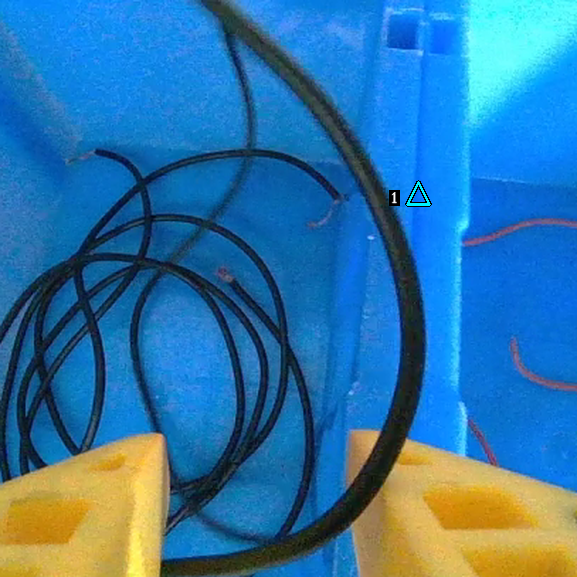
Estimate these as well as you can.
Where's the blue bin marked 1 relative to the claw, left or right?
Right.
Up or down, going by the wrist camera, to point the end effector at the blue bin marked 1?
Up.
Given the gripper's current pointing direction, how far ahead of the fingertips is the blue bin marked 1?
4.6 centimeters.
